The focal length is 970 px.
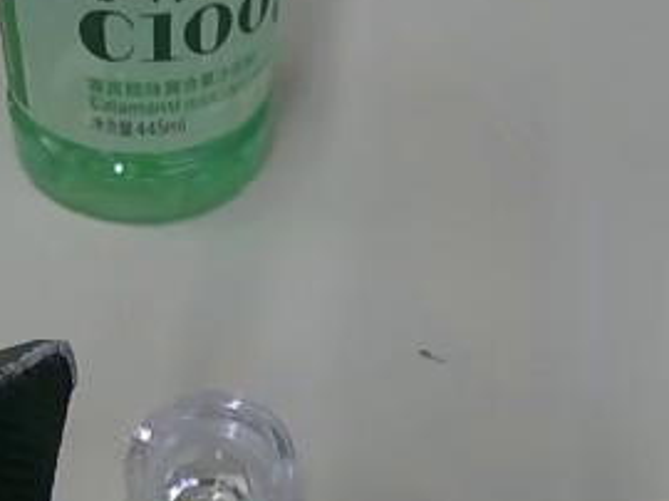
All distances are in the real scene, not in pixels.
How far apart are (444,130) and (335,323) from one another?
2.85 inches

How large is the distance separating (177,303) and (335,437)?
0.049 metres

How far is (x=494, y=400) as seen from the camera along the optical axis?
208 millimetres

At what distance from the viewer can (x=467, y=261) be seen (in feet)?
0.767

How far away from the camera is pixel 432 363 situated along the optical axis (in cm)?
21.3

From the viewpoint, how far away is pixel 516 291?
229 millimetres

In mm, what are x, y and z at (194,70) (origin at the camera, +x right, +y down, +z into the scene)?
(-29, -36, 199)

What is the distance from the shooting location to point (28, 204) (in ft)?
0.757

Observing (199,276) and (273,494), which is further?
(199,276)

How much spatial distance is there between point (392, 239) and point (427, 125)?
4.3 centimetres

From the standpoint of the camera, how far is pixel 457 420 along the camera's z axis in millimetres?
203

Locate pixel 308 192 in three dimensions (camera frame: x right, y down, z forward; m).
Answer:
(-0.007, -0.014, 0.243)

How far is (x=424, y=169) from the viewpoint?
253 millimetres

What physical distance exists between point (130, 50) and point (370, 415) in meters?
0.088

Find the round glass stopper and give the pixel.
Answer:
(211,484)

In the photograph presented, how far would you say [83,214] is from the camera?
22.8 centimetres

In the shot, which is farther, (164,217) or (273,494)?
(164,217)
